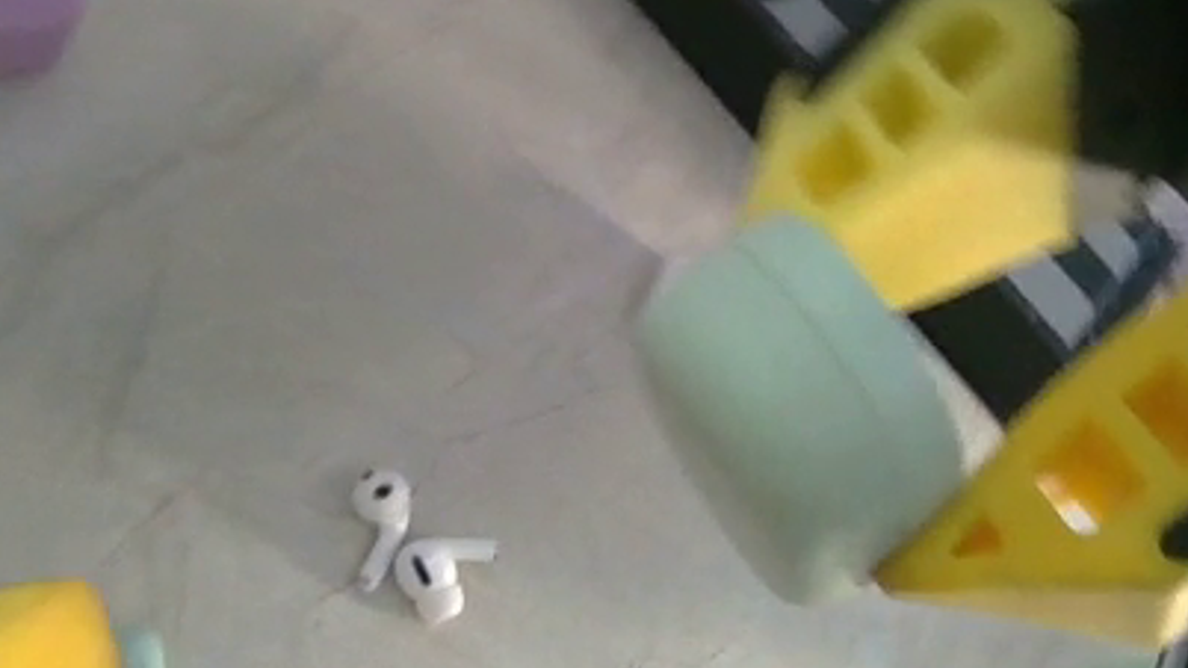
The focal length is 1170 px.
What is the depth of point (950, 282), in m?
0.18
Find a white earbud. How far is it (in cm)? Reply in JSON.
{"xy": [385, 498], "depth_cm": 31.3}
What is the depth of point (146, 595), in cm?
27.6
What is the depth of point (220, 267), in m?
0.34
